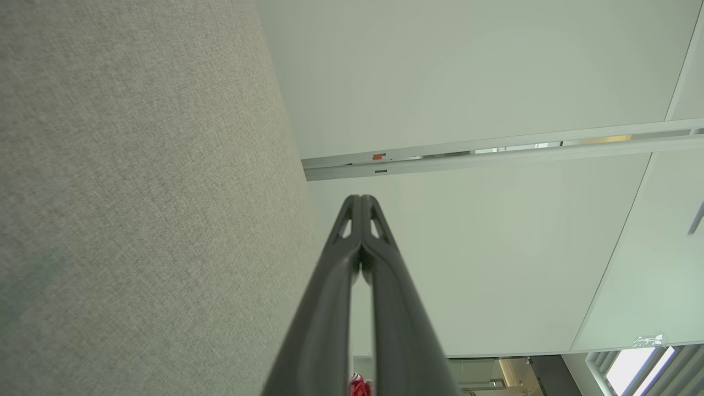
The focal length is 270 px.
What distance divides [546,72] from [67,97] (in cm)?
82.4

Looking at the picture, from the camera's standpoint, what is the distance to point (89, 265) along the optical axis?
128 millimetres

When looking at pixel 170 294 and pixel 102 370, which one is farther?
pixel 170 294

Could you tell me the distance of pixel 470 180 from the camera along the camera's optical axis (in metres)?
0.780

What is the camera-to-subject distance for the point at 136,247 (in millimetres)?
152

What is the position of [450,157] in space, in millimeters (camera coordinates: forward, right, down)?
(754, 278, -89)

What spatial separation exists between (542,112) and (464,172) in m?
0.241

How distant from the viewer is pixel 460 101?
2.224 ft

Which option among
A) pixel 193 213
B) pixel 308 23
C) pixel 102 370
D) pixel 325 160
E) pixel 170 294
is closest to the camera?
pixel 102 370

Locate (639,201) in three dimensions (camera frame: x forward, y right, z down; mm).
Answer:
(771, 869, 40)

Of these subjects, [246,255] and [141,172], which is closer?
[141,172]

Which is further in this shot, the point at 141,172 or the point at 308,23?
the point at 308,23

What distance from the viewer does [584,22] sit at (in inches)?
22.52

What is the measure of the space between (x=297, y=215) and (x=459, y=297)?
874 mm

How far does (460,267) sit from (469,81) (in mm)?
622

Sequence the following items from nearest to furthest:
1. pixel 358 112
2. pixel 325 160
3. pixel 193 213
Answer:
pixel 193 213
pixel 358 112
pixel 325 160

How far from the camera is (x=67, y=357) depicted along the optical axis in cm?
11.6

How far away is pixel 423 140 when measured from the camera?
0.733 meters

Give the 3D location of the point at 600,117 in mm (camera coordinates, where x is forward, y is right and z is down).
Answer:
(667, 640, -182)

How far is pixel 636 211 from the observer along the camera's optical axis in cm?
78.6

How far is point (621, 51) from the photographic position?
0.592 meters

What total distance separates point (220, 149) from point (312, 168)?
573 mm

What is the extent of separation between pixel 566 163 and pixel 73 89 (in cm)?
96.2
